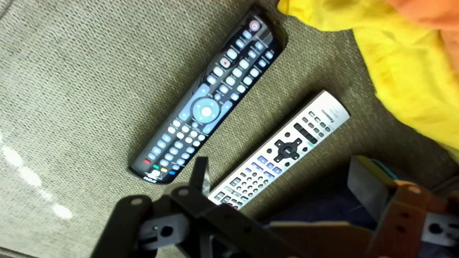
The span of the remote at pixel (254, 46) from edge to edge is 0.04 meters.
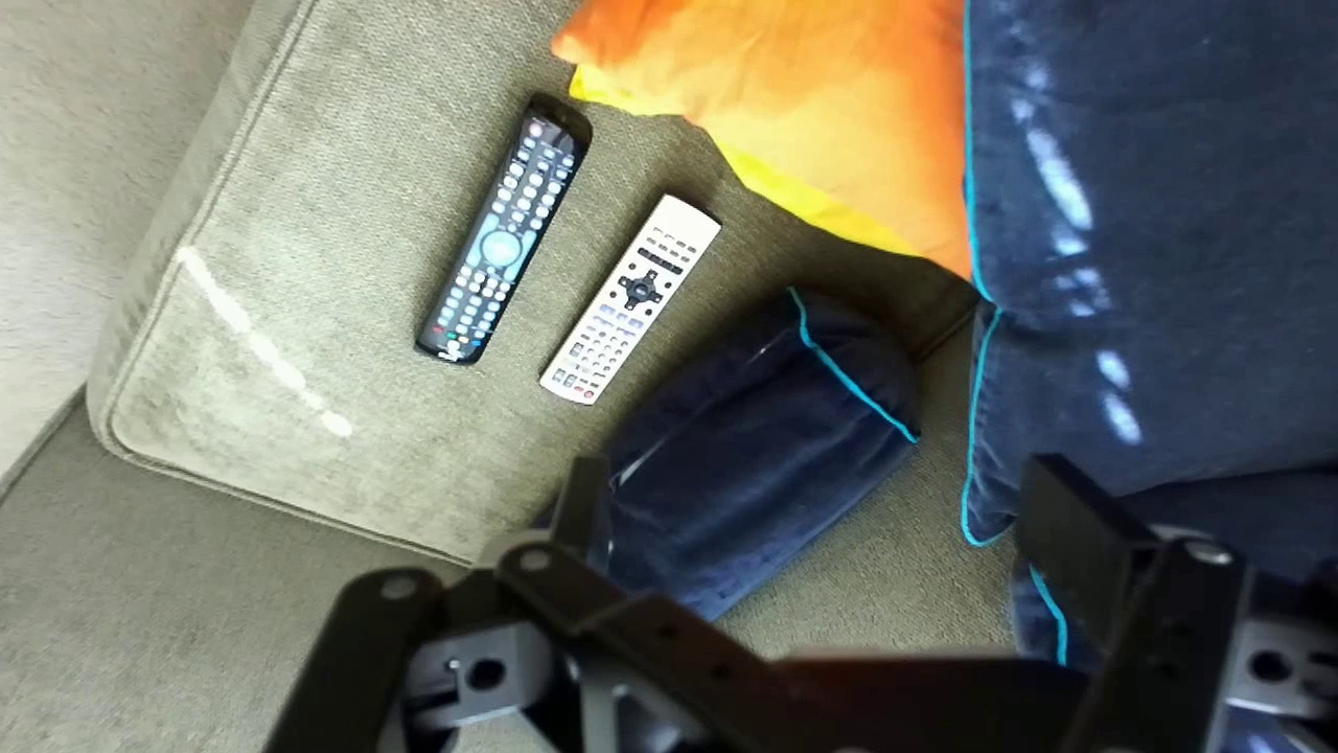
The span of the white remote at pixel (671, 242) from edge to edge is 0.05 meters.
